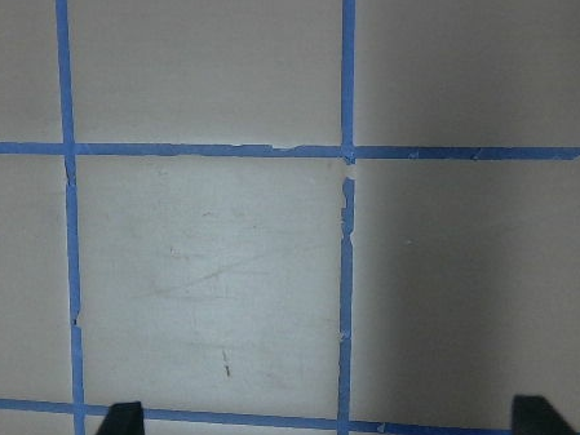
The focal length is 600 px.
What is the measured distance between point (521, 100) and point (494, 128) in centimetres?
3.0

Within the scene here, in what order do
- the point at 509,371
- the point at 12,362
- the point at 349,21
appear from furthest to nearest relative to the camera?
the point at 12,362
the point at 509,371
the point at 349,21

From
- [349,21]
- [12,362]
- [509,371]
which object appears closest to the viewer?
[349,21]

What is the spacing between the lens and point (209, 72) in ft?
1.61

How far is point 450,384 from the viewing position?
0.52 meters

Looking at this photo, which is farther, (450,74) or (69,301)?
(69,301)

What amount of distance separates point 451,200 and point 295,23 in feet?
0.63

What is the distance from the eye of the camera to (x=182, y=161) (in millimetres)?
505

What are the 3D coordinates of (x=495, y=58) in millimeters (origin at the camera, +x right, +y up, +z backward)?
(161, 125, -470)

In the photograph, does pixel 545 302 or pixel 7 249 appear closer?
pixel 545 302

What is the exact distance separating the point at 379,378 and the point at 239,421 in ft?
0.43

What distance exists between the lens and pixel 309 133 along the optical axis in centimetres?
49.2

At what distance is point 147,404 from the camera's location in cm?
54.5

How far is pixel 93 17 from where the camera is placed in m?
0.49

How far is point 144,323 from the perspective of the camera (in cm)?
53.2

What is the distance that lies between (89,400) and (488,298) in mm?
364

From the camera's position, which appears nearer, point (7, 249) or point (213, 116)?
point (213, 116)

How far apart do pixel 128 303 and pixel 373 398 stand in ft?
0.75

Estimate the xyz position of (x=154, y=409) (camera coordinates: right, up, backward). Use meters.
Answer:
(-0.123, -0.174, -0.545)

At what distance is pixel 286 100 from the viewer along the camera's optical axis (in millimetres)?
489

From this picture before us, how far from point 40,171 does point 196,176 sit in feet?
0.46

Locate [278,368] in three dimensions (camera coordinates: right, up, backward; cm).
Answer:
(-1.0, -13.2, -52.8)

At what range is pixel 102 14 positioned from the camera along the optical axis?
0.49 m
